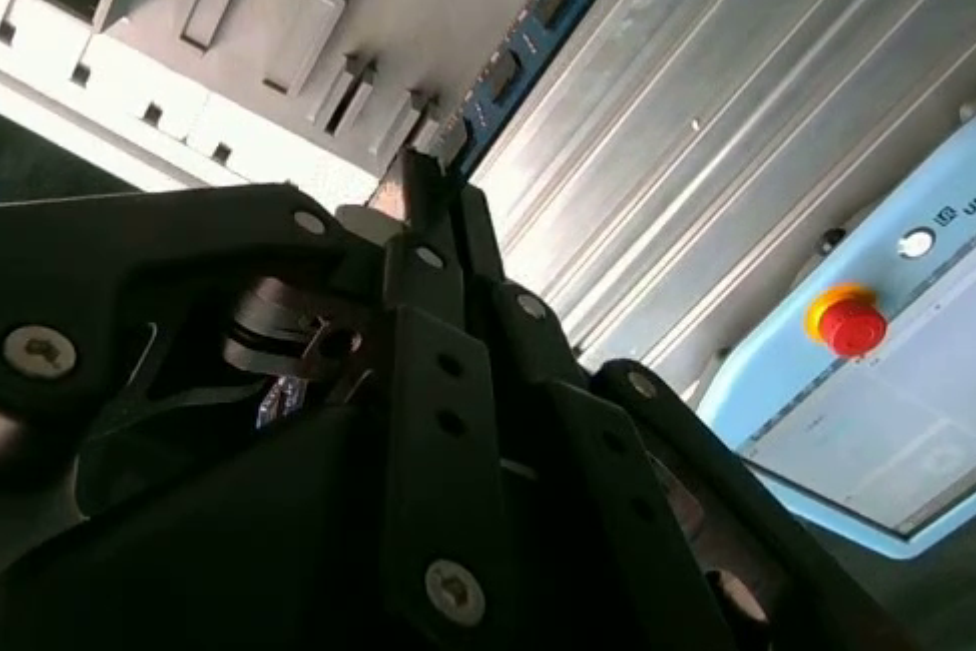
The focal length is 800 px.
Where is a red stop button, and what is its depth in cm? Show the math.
Pixel: (852, 325)
Opposite edges: (830, 305), (873, 347)
Span in the image = sqrt((873 - 830)^2 + (347 - 305)^2) = 60 px
Real span: about 2.9 cm
Depth = focal length * real span / span in the image = 800 * 2.9 / 60 = 38.7 cm
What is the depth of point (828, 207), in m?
0.42
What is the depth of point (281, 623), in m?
0.06
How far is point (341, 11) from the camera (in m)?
0.36
